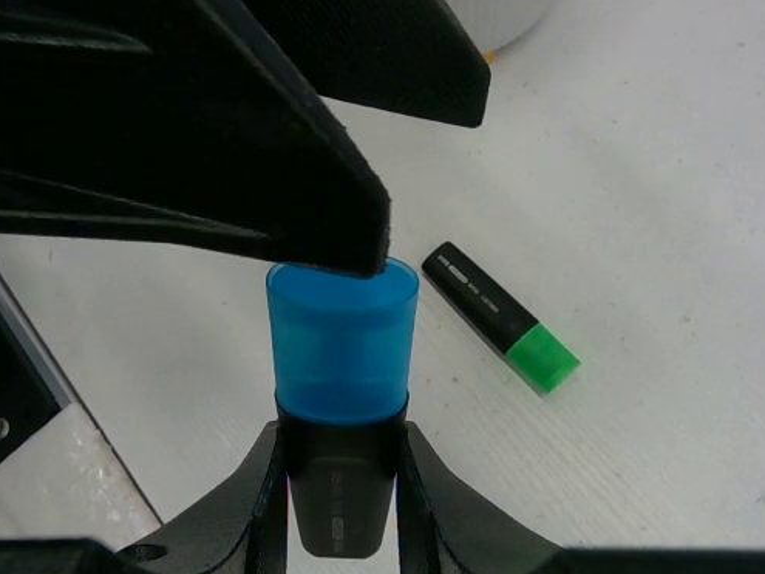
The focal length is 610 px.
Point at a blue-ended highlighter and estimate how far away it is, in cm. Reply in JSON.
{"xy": [342, 330], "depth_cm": 10.3}
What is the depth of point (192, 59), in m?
0.07
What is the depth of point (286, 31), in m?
0.11
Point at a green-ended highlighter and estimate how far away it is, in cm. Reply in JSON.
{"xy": [537, 356], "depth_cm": 33.3}
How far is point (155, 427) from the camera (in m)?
0.38
